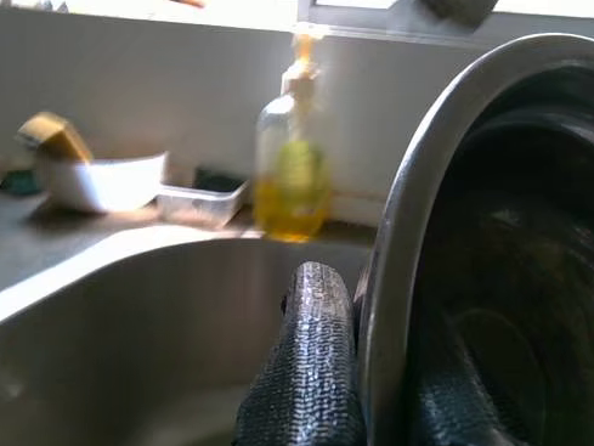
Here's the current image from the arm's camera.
Question: Q: distance between the surface at column 202, row 427 and the surface at column 267, row 196?
Answer: About 230 millimeters

Question: Which is farther from the spot the photo was taken from, the surface at column 241, row 422 or the surface at column 191, row 323?
Answer: The surface at column 191, row 323

Question: Give the depth of the surface at column 305, row 380 relative to the camera.
Answer: About 62 millimeters

Question: Please verify whether the lens is less than 300 millimeters from the surface at column 202, row 427. Reply YES or NO.
Answer: NO

Question: Please give distance of the surface at column 55, row 158 from the surface at column 191, row 323.
Answer: About 200 millimeters

Question: How far into the scene is the surface at column 267, row 196, counting from the camera?
Answer: About 470 millimeters

Question: Please give distance of the surface at column 241, row 422 from the surface at column 305, row 380.
Answer: About 10 millimeters

Question: Work out which of the surface at column 569, row 439 and the surface at column 55, row 158 is closer to the camera.
Answer: The surface at column 569, row 439

